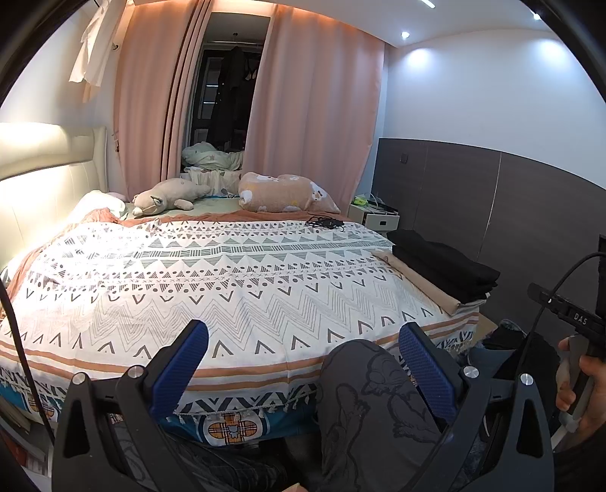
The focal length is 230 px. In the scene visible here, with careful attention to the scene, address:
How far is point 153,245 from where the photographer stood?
2.488ft

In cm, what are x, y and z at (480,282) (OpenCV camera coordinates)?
(48.3, 7.5, 49.8)

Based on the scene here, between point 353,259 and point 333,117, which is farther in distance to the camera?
point 333,117

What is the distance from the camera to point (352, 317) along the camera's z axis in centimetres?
50.9

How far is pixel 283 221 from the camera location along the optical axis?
114.5 cm

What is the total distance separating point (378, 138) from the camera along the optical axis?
82.33 inches

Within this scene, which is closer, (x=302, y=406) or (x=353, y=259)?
(x=302, y=406)

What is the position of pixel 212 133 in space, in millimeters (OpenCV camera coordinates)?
(-947, -1244, 1960)

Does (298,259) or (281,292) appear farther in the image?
(298,259)

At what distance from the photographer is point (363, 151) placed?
6.178 feet

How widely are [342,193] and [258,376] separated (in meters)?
1.91

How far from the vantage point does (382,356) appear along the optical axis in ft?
1.09

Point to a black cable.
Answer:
(326, 223)

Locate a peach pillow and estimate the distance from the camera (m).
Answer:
(284, 193), 1.383 m

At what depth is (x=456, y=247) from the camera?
4.789 feet

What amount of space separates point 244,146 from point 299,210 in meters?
1.40

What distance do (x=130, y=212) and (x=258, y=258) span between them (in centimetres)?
112.4

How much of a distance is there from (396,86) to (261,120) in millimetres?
1453

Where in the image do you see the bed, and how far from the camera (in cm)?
(227, 273), 63.5 cm

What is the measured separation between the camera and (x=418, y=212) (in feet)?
5.84
